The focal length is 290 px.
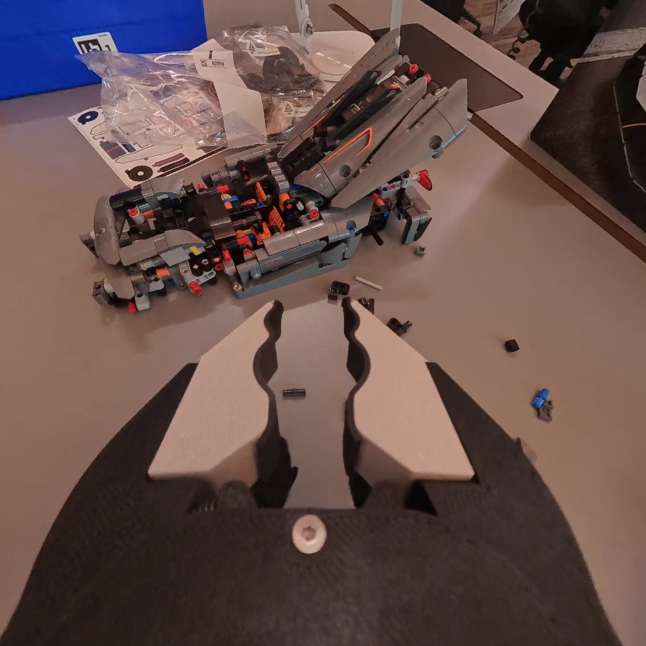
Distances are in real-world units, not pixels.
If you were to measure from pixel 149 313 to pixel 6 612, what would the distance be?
0.180m

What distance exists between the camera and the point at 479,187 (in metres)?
0.329

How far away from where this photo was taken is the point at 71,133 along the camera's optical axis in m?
0.324

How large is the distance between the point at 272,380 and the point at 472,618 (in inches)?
7.04

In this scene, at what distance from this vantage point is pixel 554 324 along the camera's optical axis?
0.251 metres

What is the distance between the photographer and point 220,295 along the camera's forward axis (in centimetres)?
24.0

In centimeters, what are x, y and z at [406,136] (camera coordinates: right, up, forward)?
(5.4, 12.3, 20.0)

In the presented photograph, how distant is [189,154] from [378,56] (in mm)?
212

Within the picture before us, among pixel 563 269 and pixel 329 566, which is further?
pixel 563 269

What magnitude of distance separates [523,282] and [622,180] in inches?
6.74

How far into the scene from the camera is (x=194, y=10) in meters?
0.360

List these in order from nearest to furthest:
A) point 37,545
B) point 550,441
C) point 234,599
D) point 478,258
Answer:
point 234,599 < point 37,545 < point 550,441 < point 478,258

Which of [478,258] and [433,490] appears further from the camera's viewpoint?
[478,258]

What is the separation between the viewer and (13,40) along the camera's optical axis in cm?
31.0

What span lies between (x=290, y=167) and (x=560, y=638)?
0.256 meters

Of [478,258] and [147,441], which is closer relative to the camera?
[147,441]

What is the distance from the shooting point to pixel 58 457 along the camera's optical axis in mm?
175

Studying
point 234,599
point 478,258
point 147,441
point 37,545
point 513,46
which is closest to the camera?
point 234,599

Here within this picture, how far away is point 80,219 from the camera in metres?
0.267

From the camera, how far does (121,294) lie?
191 mm

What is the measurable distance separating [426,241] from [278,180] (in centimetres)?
14.8

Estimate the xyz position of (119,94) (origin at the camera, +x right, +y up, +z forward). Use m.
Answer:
(-0.252, 0.281, 0.360)

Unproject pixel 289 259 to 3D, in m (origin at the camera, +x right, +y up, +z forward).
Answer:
(-0.027, 0.049, 0.227)
